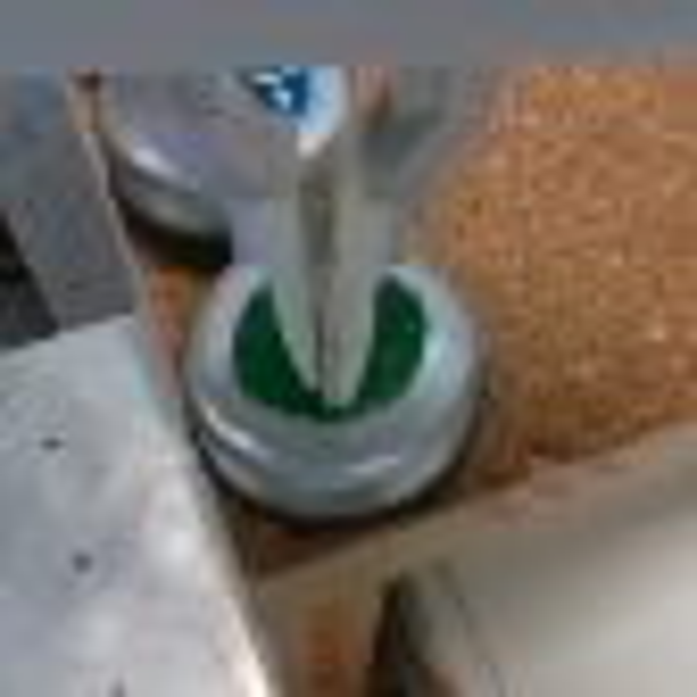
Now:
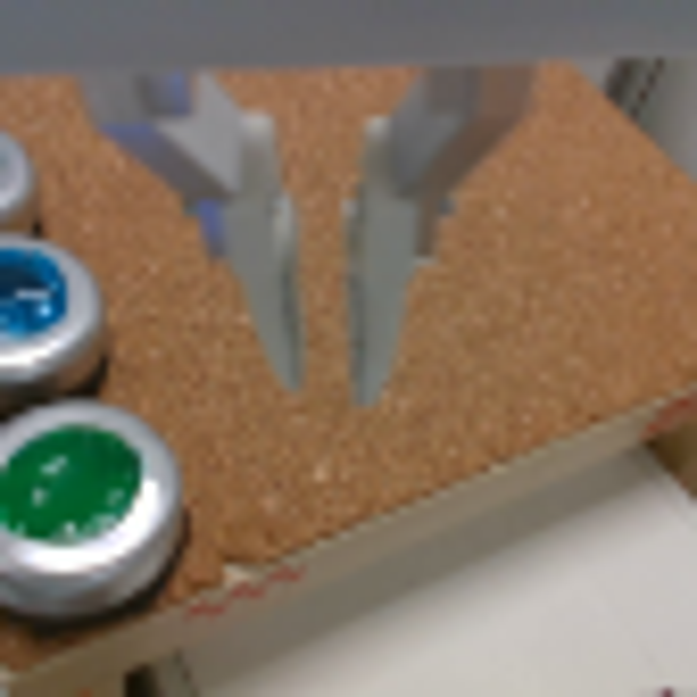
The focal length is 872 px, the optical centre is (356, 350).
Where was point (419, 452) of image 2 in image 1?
out of view
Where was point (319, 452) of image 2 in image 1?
[651, 301]
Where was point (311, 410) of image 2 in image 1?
[634, 243]
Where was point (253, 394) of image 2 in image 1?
[550, 221]
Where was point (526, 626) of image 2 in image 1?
out of view
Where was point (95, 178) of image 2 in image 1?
out of view
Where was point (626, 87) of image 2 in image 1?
out of view
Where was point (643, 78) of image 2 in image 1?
out of view
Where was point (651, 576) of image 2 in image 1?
out of view
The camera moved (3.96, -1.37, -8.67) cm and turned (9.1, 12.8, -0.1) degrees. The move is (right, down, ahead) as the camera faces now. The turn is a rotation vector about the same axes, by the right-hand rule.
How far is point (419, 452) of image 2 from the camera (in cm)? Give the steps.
Same point in image 1: out of view, so can't triangulate
Depth by eye ~ 34.5 cm
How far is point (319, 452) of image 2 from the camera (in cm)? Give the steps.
Same point in image 1: (651, 301)
Lens distortion: small
Without the rotation = (651, 301) rotated by (-9.1, -12.8, 0.1) degrees = (446, 440)
Shift in x = 446 - 319 = 127 px
Pixels from centre = 446 - 356 = 90 px
Depth = (focal length * move right - pixels from centre * move ahead) / shift = (872 * 3.96 - 90 * (-8.67)) / 127 = (3453.12 - (-780.3)) / 127 = 4233.42 / 127 = 33.3 cm
